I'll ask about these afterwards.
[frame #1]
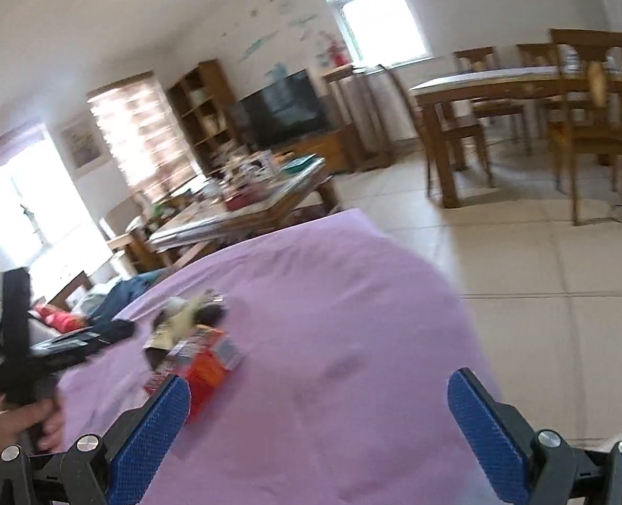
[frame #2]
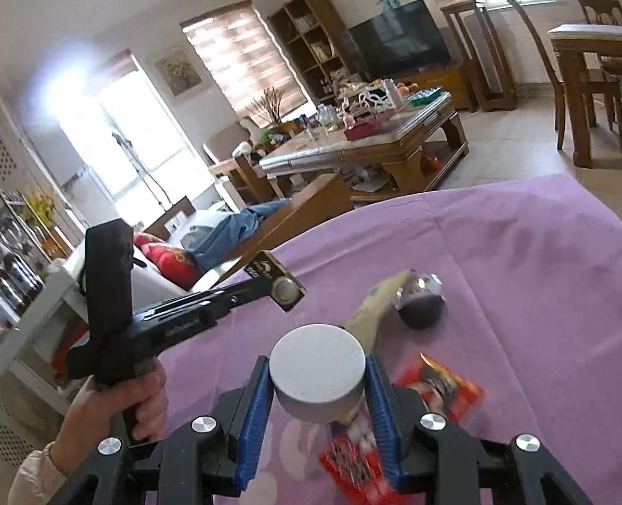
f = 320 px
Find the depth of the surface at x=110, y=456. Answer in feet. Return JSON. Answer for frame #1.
{"estimate_ft": 0.2}
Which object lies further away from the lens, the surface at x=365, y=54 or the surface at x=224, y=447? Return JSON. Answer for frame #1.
{"estimate": "surface at x=365, y=54"}
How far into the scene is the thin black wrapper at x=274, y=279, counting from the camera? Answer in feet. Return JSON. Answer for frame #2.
{"estimate_ft": 0.8}
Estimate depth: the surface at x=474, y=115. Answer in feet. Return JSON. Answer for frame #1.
{"estimate_ft": 6.9}
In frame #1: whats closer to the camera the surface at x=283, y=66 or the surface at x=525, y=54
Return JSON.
{"estimate": "surface at x=525, y=54"}
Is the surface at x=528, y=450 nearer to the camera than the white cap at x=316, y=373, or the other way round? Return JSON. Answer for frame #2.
{"estimate": "surface at x=528, y=450"}
